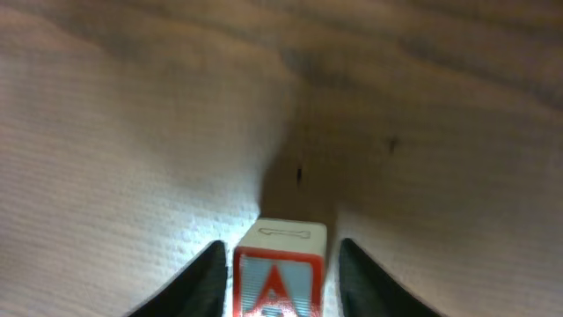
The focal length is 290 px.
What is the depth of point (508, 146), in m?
0.10
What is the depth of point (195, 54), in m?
0.12
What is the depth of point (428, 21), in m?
0.10
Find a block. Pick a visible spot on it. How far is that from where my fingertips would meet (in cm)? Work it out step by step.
Where the fingertips would meet: pixel (278, 262), depth ≈ 9.5 cm
Block: pixel (278, 267), depth ≈ 8.0 cm
Ahead = object depth − fingertip depth = 8.0 − 9.5 = -1.5 cm
Right of the fingertips ≈ 0.0 cm
Down from the fingertips ≈ -0.4 cm
Distance = √(ahead² + right² + down²) = √((-1.5)² + 0.0² + (-0.4)²) = 1.6 cm
